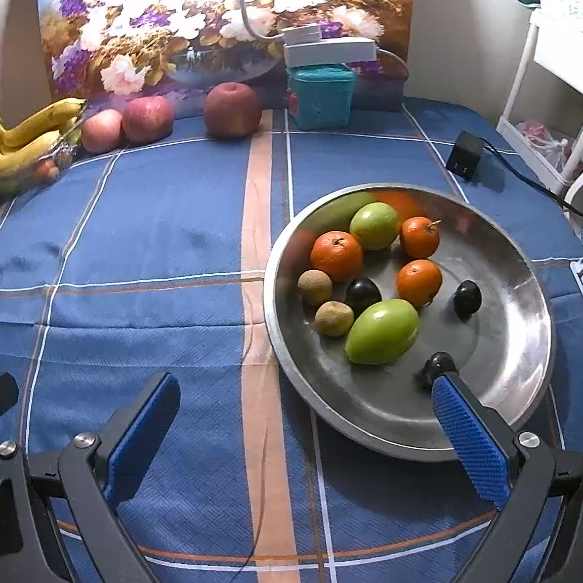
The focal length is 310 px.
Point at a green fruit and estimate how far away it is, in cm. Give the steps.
Location: (385, 330)
Opposite edges: (352, 361), (412, 306)
Apparent size = √((412 - 352)² + (361 - 306)²) = 81 px
Physical size ≈ 5.3 cm
Depth = focal length · physical size / apparent size = 310 · 5.3 / 81 = 20.3 cm
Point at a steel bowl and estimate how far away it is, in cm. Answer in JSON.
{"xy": [503, 350], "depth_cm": 21.1}
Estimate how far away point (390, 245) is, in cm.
26.9
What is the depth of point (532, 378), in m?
0.175
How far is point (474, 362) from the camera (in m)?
0.209
